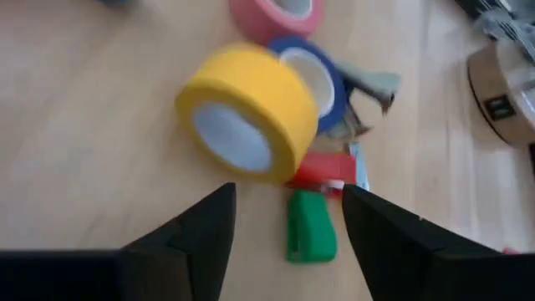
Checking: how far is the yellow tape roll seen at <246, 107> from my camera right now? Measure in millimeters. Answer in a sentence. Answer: In camera coordinates, the yellow tape roll seen at <246, 107> has a depth of 96mm.
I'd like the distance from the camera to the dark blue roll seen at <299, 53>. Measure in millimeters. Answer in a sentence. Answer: The dark blue roll seen at <299, 53> is at a depth of 164mm.
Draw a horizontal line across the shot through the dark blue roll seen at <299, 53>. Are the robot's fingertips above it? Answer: No.
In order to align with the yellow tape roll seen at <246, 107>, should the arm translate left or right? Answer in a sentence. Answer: Compared with the jaws, the yellow tape roll seen at <246, 107> is off to the left.
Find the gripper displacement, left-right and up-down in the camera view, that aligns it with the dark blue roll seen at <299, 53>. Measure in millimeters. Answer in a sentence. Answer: In the plane perpendicular to the gripper's axis, the tool must move to align with the dark blue roll seen at <299, 53> by 10mm to the right and 52mm up.
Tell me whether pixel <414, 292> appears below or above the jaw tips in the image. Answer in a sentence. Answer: Pixel <414, 292> appears below the jaw tips in the image.
